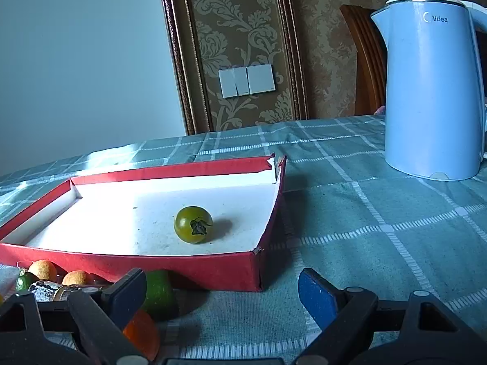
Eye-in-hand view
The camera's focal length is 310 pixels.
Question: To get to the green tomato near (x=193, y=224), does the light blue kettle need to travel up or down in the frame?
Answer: Down.

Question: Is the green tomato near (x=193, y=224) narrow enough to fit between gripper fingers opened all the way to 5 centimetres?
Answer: Yes.

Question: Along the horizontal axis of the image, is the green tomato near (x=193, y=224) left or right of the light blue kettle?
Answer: Left.

